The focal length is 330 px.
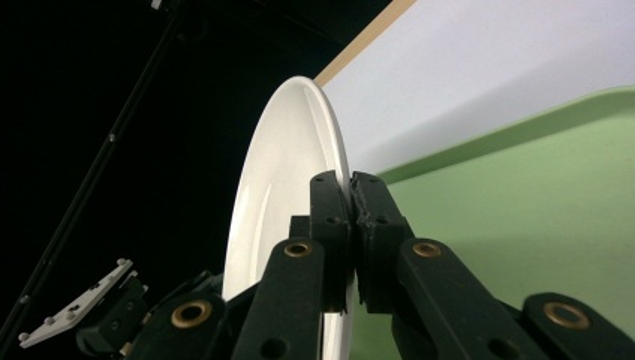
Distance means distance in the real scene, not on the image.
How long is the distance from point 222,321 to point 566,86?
206 mm

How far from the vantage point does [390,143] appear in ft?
1.001

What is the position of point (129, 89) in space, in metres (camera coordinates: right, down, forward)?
(-0.622, -0.299, 1.074)

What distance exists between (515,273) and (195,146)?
123.5 cm

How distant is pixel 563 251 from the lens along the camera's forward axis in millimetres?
142

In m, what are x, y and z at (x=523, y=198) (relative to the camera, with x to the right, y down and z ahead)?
(0.107, 0.010, 0.167)

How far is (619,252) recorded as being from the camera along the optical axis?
0.126 m

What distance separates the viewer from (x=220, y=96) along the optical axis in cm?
135.4

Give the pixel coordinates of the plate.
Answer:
(277, 195)

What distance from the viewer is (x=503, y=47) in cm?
22.4

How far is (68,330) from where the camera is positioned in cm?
24.7

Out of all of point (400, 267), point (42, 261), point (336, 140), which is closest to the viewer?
point (400, 267)

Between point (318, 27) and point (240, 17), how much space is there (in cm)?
41.6

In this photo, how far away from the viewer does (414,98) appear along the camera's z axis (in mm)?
298

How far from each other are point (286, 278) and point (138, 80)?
4.063 ft

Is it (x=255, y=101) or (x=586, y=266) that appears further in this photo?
(x=255, y=101)

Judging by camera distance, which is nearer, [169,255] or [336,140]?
[336,140]

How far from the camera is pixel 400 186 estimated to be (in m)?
0.261
